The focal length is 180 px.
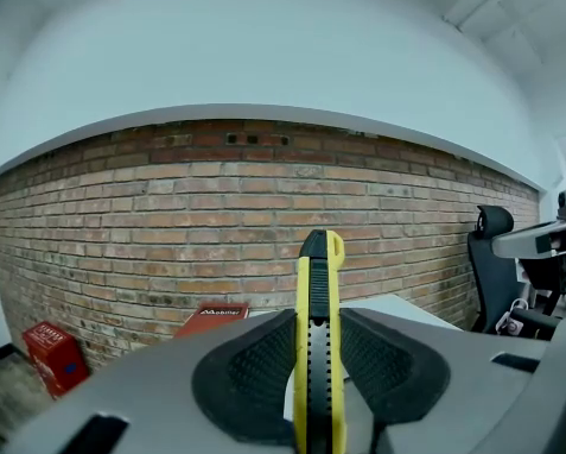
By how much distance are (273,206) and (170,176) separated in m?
0.38

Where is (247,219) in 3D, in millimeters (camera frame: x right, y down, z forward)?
(-119, -26, 603)

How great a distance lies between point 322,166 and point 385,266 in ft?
1.53

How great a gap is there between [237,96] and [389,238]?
2.413 feet

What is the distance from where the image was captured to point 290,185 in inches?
24.14

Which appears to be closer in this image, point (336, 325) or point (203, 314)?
point (336, 325)

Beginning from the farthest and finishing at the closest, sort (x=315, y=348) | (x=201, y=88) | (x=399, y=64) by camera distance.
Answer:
(x=399, y=64) > (x=201, y=88) > (x=315, y=348)

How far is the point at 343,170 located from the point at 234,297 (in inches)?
23.67

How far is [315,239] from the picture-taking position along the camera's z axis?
12.7 cm

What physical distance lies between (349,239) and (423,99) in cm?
68.8

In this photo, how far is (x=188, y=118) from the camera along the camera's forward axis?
52.8 centimetres

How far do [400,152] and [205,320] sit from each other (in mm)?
953

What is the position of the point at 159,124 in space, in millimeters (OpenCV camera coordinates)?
(-481, -379, 576)

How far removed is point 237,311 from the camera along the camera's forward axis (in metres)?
0.53

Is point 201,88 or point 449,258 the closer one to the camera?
point 201,88

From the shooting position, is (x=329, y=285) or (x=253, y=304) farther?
(x=253, y=304)

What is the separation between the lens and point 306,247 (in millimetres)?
125

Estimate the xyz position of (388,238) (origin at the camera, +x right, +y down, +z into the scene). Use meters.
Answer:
(0.420, 0.047, 0.637)

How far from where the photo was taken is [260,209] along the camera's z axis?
60.7cm

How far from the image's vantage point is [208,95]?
0.46 m

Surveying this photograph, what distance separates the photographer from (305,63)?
1.563ft

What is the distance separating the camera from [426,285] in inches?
25.49

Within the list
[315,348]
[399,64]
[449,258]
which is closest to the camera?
[315,348]
